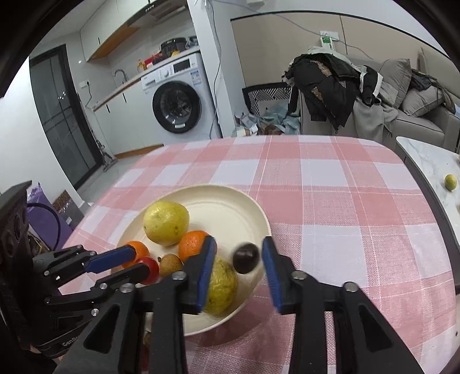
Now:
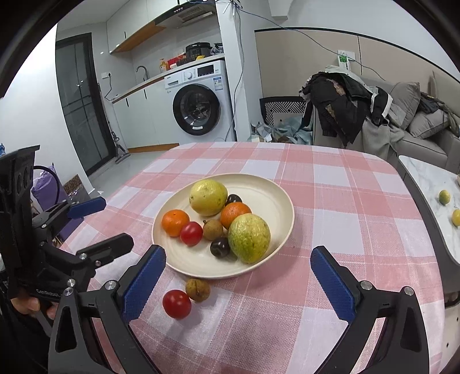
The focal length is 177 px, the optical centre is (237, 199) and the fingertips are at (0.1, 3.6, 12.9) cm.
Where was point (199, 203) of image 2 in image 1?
[152, 235]
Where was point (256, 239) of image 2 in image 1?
[212, 293]
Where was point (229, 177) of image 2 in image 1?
[195, 190]
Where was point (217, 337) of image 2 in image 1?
out of view
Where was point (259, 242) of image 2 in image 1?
[218, 296]
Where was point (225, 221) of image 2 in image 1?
[182, 256]
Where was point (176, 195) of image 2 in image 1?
[139, 217]
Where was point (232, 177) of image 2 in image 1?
[199, 191]
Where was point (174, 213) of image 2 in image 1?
[132, 245]
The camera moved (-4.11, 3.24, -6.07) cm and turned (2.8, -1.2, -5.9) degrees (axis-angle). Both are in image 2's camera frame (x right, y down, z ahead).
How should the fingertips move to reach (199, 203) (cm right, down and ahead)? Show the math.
Same point in image 1: (152, 235)
Lens distortion: too large to triangulate
Estimated depth ≈ 24.0 cm
Right of the camera ≈ -5.3 cm
Down from the camera ≈ 0.5 cm
From the fingertips = (right, down, depth) - fingertips = (-5.3, 0.5, 24.0) - (0.1, 3.6, 12.9) = (-5.4, -3.1, 11.1) cm
Between the fingers? no
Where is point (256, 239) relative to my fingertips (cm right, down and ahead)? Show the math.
Same point in image 1: (212, 293)
Lens distortion: too large to triangulate
Estimated depth ≈ 17.4 cm
Right of the camera = (x - centre x) * depth / focal length = (256 - 237) * 17.4 / 177 = 1.9 cm
Down from the camera = (y - centre y) * depth / focal length = (239 - 199) * 17.4 / 177 = 3.9 cm
From the fingertips = (right, down, depth) - fingertips = (1.9, 3.9, 17.4) - (0.1, 3.6, 12.9) = (1.8, 0.3, 4.5) cm
Between the fingers? no
